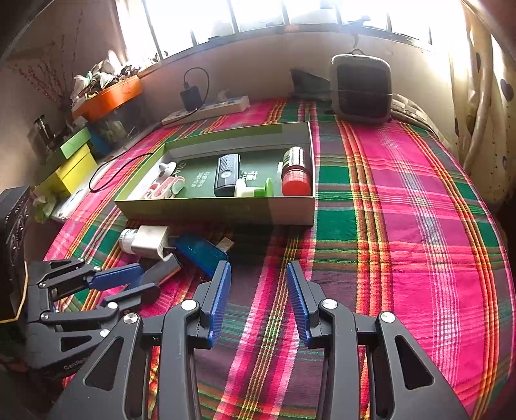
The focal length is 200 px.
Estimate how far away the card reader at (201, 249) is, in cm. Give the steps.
Real size ≈ 2.3 cm
Edges: (191, 262), (209, 241)
Size in pixels = √((209 - 191)² + (262 - 241)²) = 28 px
Distance = focal length · real size / size in pixels = 200 · 2.3 / 28 = 16.4 cm
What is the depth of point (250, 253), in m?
0.170
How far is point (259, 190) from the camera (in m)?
0.181
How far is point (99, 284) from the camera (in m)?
0.130
